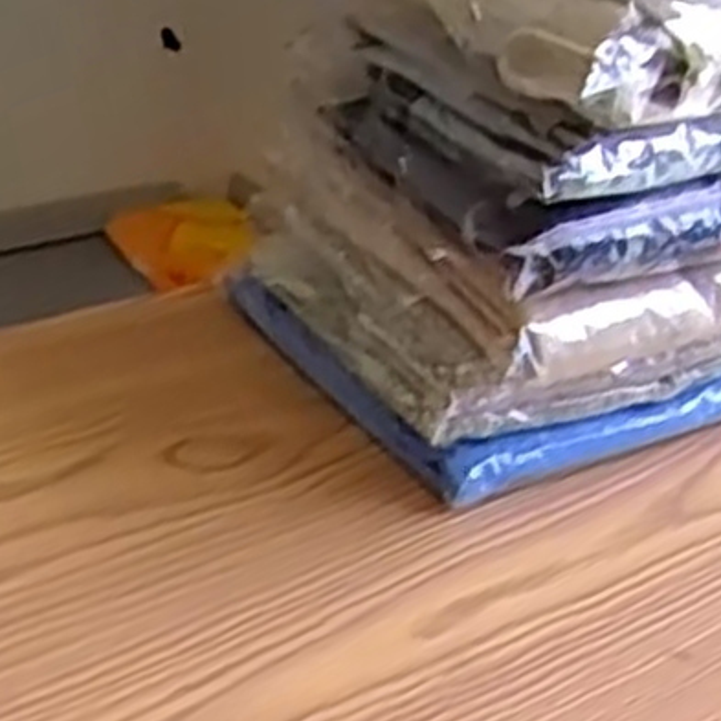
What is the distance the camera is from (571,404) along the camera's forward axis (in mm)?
722

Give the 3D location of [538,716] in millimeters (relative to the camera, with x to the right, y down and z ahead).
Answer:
(76, 152, 585)

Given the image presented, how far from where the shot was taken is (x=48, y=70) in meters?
2.507

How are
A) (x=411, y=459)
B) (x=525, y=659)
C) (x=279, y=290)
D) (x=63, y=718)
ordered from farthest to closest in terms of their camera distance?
(x=279, y=290)
(x=411, y=459)
(x=525, y=659)
(x=63, y=718)

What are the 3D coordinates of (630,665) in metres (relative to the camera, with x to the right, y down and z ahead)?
(0.121, 0.137, 0.620)

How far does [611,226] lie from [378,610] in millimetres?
205

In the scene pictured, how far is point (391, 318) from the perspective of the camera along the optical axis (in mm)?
699

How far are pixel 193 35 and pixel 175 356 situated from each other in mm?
1678

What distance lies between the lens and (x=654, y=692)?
0.604 m

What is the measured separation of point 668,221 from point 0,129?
2047 mm

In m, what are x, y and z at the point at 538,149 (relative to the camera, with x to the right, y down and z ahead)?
(0.079, -0.093, 0.607)

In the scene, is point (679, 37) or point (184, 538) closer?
point (679, 37)

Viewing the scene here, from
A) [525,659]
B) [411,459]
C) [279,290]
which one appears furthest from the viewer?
[279,290]

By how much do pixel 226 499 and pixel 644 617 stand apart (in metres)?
0.209

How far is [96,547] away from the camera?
64.0cm

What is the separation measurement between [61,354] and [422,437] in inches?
9.02

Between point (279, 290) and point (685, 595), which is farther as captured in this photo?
point (279, 290)

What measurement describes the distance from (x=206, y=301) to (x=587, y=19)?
337 millimetres

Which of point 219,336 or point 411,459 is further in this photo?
point 219,336

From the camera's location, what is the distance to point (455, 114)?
0.651 m

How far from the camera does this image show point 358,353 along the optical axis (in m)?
0.733

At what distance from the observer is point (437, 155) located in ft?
2.152

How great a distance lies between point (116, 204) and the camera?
2439 millimetres
